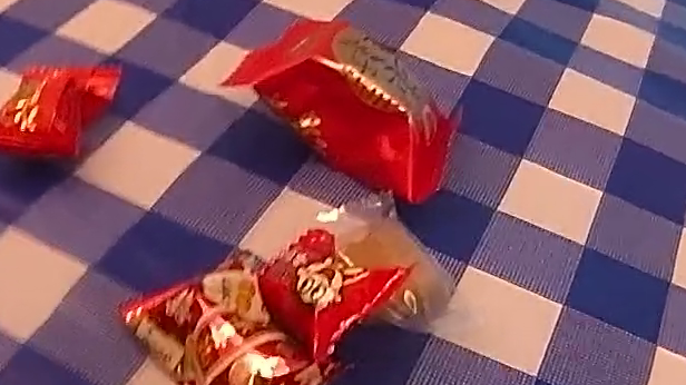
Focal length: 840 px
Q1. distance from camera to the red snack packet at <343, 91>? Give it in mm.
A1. about 225 millimeters

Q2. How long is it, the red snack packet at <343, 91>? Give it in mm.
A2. about 61 millimeters

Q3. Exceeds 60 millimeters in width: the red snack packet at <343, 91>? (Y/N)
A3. N

